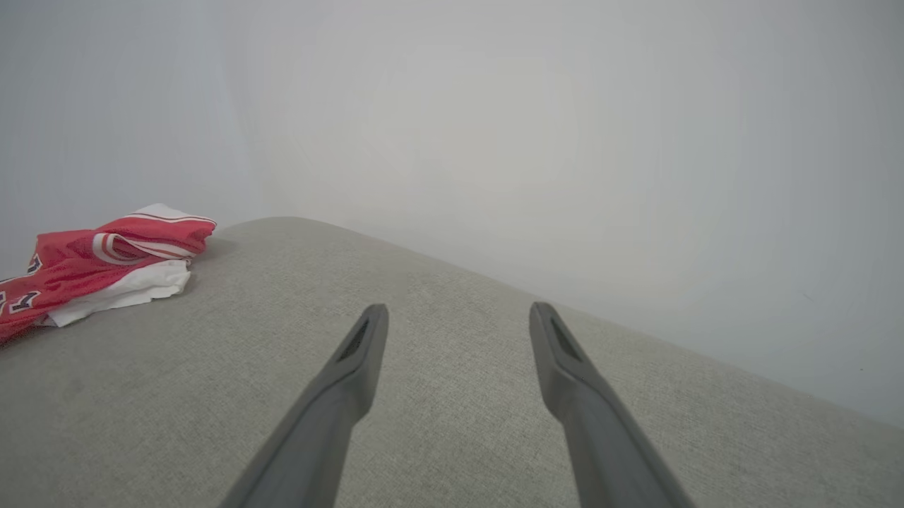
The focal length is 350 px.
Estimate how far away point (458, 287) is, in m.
0.381
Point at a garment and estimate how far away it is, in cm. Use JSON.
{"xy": [105, 264], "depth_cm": 33.3}
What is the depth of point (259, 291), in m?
0.354
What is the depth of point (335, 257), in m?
0.426
